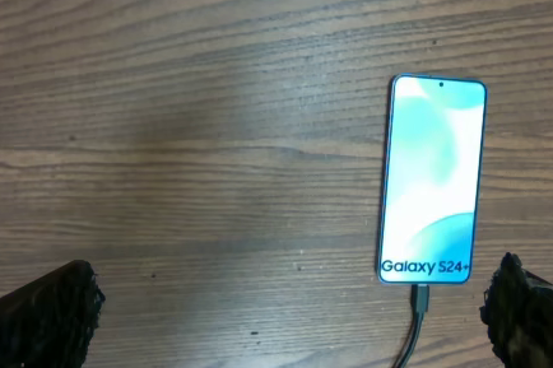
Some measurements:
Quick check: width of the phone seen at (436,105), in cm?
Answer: 7.5 centimetres or so.
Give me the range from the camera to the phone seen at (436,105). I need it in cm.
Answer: The phone seen at (436,105) sits about 30.9 centimetres away.
